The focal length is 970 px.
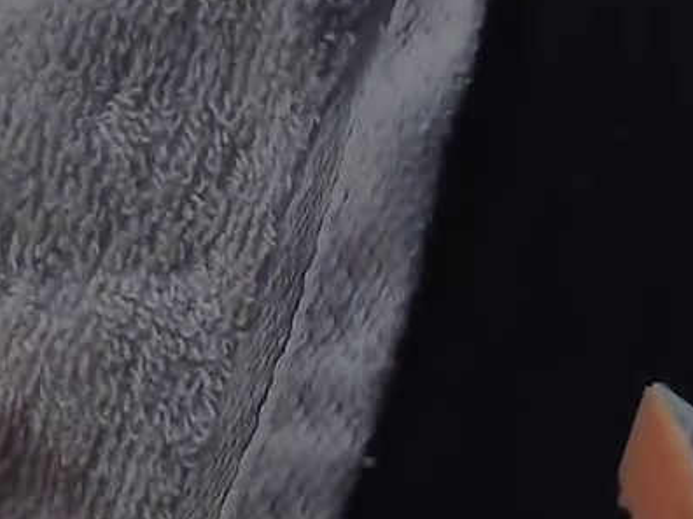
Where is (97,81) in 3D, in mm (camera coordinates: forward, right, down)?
(114, -30, -22)

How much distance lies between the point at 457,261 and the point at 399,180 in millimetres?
11

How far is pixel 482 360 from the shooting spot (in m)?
0.11

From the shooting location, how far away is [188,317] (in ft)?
0.35

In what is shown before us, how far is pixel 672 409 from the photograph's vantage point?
0.330ft

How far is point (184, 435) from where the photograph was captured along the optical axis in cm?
10.3

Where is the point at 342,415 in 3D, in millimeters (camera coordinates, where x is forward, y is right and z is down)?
(105, 0, 17)

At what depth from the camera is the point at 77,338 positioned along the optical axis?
0.10m

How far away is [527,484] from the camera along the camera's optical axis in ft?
0.35

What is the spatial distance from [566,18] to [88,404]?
77 millimetres

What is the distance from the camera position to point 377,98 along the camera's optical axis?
0.371ft

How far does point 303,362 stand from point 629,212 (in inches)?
1.74

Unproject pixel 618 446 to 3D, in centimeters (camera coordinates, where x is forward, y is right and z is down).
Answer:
(10.8, 3.3, 2.2)

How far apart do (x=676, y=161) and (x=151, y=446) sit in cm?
7.3

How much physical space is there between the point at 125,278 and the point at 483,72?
0.05 m

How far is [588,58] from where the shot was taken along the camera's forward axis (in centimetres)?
11.9

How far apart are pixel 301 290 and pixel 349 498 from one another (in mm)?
24

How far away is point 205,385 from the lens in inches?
4.12
